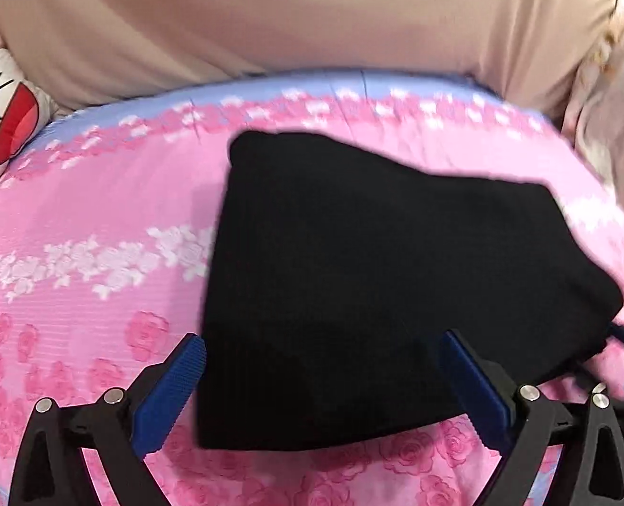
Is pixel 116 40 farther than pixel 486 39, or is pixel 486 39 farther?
pixel 486 39

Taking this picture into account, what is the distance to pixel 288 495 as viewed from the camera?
0.388 feet

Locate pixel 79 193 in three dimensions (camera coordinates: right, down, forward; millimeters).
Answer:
(-289, -72, 272)

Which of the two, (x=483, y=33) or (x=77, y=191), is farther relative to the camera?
(x=483, y=33)

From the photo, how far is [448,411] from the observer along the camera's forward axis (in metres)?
0.118

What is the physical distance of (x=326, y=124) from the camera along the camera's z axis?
368 millimetres

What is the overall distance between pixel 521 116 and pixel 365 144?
0.444 m

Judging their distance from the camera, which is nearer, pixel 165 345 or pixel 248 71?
pixel 165 345

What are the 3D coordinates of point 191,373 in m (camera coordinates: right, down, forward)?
(-0.045, 0.045, 0.095)

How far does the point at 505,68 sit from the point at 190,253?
26.16 inches

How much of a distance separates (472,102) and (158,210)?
0.582 m

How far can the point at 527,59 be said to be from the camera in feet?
1.247

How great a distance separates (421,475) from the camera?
123 mm

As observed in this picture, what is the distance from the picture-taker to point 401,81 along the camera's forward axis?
0.481 metres

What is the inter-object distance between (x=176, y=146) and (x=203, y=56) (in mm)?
216

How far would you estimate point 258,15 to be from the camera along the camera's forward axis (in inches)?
12.75

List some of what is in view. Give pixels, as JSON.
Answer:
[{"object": "black pants", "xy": [382, 291]}, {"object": "pink floral bedsheet", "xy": [60, 282]}]

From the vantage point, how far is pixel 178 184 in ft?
0.913
